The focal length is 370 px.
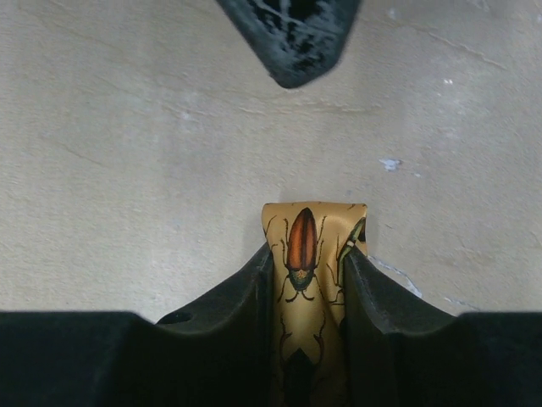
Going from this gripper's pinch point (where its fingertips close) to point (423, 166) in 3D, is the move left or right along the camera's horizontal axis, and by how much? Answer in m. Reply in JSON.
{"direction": "right", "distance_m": 0.049}

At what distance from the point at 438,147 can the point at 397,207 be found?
3.1 centimetres

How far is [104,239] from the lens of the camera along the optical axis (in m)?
0.161

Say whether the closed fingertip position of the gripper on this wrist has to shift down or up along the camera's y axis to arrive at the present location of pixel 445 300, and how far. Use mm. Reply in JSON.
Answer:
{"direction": "down", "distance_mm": 23}

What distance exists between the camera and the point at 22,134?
0.166 m

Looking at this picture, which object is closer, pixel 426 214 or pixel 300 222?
pixel 300 222

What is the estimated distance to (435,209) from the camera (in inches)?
5.85

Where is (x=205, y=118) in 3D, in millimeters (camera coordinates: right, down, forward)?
(-27, -36, 158)

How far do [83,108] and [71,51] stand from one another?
2.5cm

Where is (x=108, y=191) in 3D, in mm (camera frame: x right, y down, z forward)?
(-67, -5, 162)

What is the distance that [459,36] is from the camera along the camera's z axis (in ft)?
0.489

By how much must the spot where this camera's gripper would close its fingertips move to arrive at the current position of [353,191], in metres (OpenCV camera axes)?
(0.019, -0.023, 0.003)

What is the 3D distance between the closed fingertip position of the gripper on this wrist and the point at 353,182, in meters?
0.033

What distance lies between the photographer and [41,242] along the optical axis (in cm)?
16.4

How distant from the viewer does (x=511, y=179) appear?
0.146 metres

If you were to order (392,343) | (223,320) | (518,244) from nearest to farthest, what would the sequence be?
(392,343) → (223,320) → (518,244)

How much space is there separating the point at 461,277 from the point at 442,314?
8.7cm

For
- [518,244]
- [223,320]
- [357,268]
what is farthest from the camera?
[518,244]

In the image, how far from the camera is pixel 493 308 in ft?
0.477

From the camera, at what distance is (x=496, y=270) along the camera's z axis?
14.6 centimetres

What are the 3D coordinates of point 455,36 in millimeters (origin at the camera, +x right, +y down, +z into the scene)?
(79, -72, 149)

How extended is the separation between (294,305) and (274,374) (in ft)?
0.070

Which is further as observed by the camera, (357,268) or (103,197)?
(103,197)

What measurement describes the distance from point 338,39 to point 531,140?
0.128 metres

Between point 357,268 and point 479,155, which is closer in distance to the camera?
point 357,268

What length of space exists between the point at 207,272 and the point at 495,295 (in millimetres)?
122

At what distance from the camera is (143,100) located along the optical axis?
0.529ft
